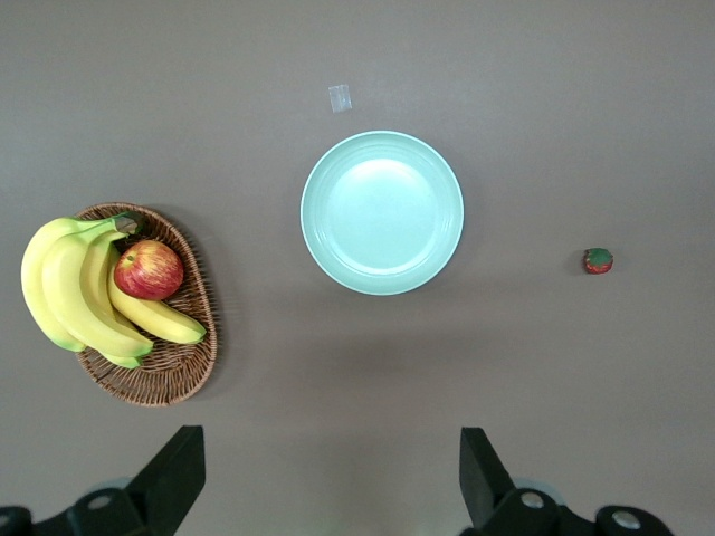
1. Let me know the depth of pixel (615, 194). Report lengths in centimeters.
~51.8 centimeters
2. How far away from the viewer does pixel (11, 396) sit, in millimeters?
~646 millimeters
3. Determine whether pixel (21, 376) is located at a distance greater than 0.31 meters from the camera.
yes
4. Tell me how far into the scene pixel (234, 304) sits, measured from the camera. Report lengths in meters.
~0.586 meters
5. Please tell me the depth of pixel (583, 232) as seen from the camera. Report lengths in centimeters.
~53.0 centimeters
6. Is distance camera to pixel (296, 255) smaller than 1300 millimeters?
yes
